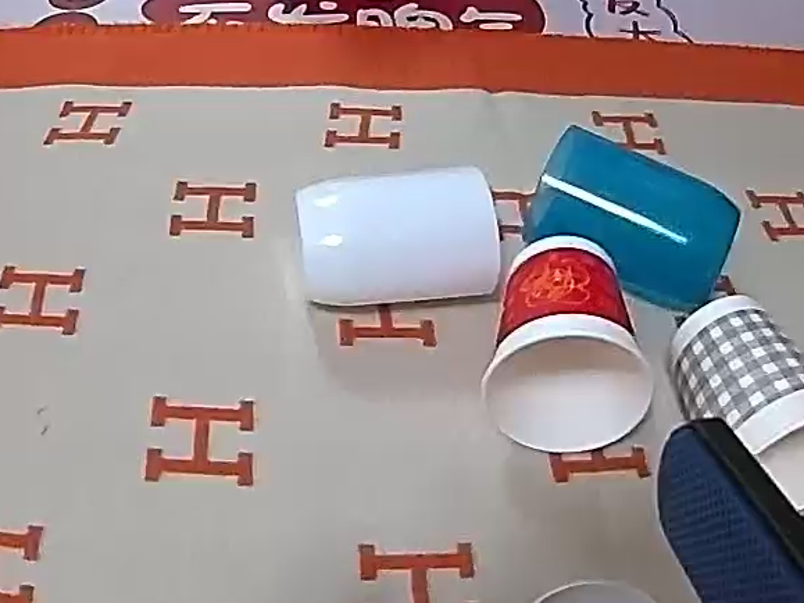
After the wrist spins the camera half a turn around its viewing axis, where would the white cup at (399, 236) be relative to the blue cup at (635, 216): right or left? Answer in JSON.
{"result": "right"}
Wedging a spacer between the grey checked paper cup at (767, 396) and the red paper cup at (565, 361), should it be placed just right or left of the grey checked paper cup at (767, 396) in the image? Answer in JSON.
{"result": "left"}
Swiping on a touchscreen showing this image from the blue cup at (635, 216) straight over to the grey checked paper cup at (767, 396), would the swipe go left or right? Answer in JSON.
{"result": "right"}
Asked which side of the white cup at (399, 236) the red paper cup at (565, 361) is on, which answer would be the truth, right or left? Answer in JSON.
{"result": "right"}
